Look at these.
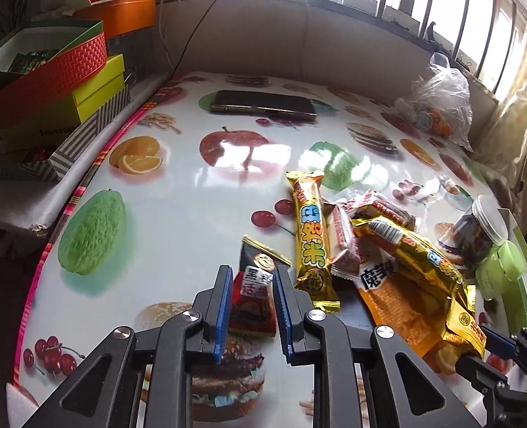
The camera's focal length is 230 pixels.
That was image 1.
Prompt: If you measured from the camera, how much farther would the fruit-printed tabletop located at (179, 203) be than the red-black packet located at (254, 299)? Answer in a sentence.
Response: That's about 70 mm.

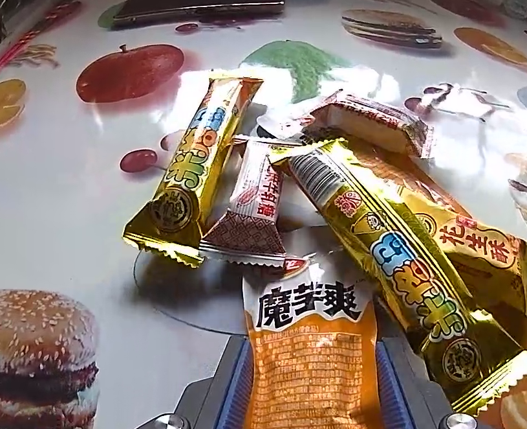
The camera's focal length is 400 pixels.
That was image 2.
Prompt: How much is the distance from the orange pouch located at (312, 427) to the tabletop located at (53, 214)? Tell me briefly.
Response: Straight line: 159 mm.

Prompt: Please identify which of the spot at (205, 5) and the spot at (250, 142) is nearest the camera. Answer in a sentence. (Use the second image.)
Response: That's the spot at (250, 142).

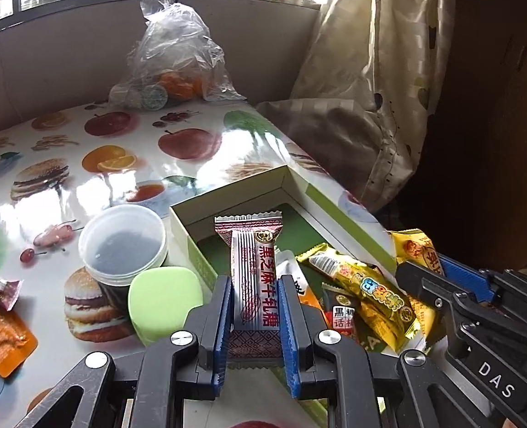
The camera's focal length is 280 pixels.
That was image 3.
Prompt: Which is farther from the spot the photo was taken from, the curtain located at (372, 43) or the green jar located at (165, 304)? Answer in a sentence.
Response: I'd go with the curtain.

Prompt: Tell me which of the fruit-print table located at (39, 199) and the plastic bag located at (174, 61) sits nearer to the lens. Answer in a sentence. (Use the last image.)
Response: The fruit-print table sits closer.

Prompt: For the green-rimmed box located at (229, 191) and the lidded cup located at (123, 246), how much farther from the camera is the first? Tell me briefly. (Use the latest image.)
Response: by 103 mm

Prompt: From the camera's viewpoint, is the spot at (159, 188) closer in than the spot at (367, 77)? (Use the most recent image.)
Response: yes

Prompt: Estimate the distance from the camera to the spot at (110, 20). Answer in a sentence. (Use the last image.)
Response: It's roughly 389 mm from the lens.

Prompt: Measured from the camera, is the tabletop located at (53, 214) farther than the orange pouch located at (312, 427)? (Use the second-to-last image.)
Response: yes

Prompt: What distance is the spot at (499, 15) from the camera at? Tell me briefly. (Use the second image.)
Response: Roughly 390 mm.

